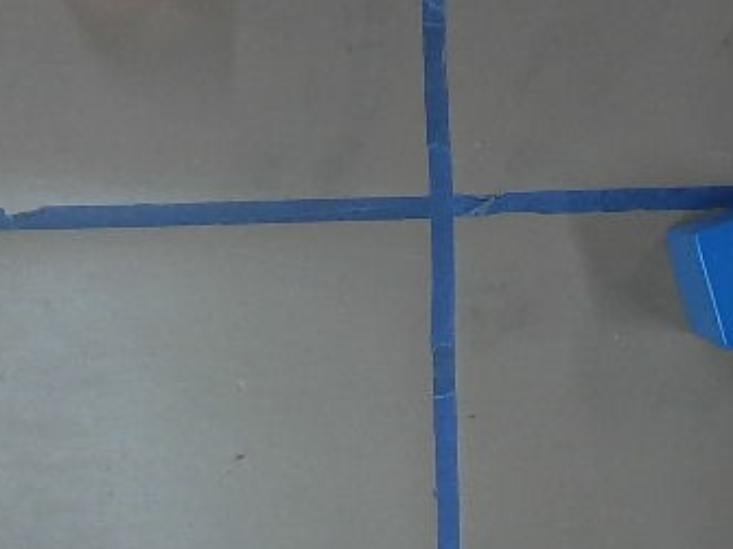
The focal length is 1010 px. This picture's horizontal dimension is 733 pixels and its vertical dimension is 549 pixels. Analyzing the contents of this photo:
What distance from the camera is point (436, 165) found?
1.459 feet

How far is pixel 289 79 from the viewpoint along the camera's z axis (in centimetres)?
44.6

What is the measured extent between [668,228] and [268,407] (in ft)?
0.641

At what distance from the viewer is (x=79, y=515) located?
46.6cm

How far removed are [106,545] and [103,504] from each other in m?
0.020

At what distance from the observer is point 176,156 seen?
0.451 meters

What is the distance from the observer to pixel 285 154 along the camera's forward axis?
448 mm

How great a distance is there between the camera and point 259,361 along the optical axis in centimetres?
45.6

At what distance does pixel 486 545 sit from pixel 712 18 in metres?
0.254

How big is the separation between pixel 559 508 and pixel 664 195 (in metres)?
0.149

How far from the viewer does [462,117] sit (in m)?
0.442

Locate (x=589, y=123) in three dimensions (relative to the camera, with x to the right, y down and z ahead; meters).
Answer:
(0.097, -0.066, 0.439)

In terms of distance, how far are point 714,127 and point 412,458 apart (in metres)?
0.198

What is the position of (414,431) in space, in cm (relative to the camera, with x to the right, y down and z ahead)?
(2.2, 7.1, 45.4)

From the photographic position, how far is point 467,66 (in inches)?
17.35

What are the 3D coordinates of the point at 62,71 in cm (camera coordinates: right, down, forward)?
(-13.0, -8.7, 45.1)

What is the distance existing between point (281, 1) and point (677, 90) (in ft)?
0.573

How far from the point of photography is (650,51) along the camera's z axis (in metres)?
0.436
